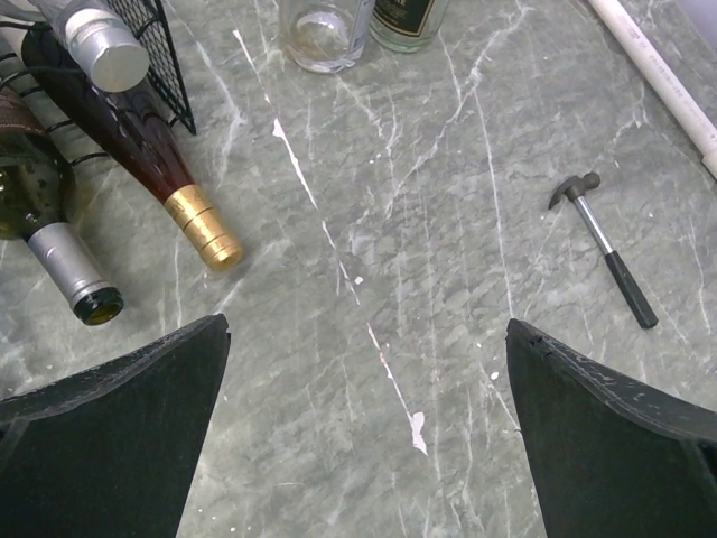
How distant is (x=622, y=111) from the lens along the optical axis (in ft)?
1.812

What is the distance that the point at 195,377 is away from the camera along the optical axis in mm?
128

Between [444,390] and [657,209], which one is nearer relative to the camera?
[444,390]

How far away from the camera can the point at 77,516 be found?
3.18 inches

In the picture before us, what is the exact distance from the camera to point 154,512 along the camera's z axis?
0.106m

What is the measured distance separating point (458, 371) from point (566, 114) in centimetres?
32.7

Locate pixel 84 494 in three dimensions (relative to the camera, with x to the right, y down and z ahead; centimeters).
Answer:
(-4.6, 3.8, 8.2)

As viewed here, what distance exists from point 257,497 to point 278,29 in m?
0.439

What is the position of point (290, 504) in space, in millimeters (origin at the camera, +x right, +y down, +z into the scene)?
(-48, 170, 349)

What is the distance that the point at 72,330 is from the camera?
366mm

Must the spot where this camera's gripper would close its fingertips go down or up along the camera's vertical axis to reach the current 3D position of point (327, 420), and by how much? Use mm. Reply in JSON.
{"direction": "down", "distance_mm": 99}

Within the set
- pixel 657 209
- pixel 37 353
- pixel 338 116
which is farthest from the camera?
pixel 657 209

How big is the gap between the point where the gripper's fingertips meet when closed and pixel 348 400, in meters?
0.248

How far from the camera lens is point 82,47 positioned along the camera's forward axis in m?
0.260

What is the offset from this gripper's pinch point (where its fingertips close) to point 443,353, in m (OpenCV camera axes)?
(0.070, 0.054, 0.259)

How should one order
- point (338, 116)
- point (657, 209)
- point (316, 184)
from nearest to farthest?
point (316, 184)
point (338, 116)
point (657, 209)

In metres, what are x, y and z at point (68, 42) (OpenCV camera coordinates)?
(-0.154, -0.121, 0.265)

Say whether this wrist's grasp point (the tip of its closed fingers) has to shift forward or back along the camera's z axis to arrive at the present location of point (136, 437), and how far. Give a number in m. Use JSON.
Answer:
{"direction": "back", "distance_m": 0.051}

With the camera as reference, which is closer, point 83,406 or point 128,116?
point 83,406

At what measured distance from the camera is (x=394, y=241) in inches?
17.26

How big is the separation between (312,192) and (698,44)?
58.7 cm

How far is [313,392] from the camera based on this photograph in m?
0.379

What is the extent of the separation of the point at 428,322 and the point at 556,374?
0.315m

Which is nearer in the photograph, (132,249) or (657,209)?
(132,249)

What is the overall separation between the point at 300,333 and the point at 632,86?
0.502m

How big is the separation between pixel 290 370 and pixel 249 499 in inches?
3.75

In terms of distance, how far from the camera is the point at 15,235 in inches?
12.99
